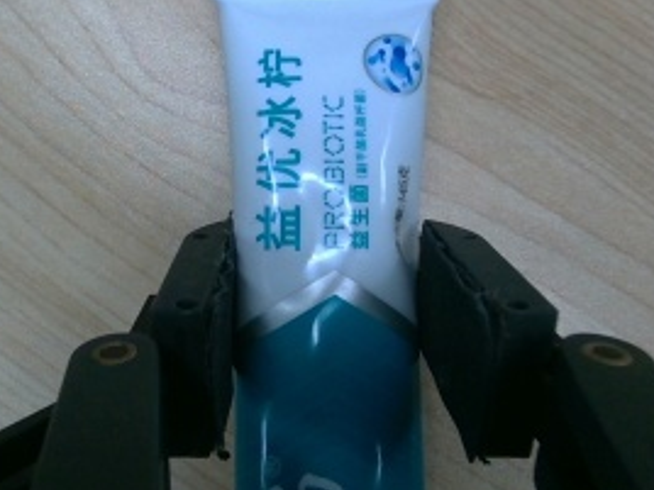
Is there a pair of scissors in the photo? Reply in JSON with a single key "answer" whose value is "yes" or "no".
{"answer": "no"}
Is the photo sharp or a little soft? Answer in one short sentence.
The photo is a little soft and grainy.
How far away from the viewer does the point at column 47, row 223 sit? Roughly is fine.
The point at column 47, row 223 sits about 0.11 meters away.
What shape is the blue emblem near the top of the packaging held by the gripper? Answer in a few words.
Round, like a circle
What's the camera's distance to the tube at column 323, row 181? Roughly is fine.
About 0.08 meters.
